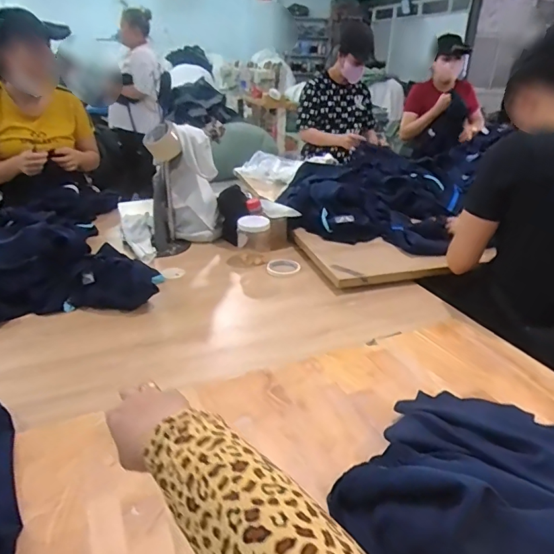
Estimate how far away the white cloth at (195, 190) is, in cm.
143.6
